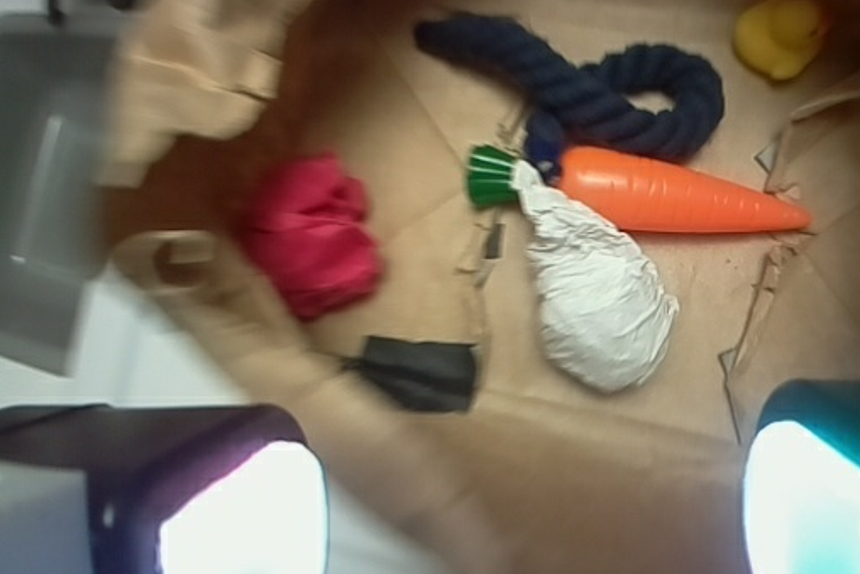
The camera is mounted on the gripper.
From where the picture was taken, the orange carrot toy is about 208 millimeters away.
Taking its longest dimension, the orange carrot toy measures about 96 millimeters.
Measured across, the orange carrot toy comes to 24 millimeters.
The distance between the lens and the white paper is 178 millimeters.
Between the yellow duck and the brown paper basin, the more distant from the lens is the yellow duck.
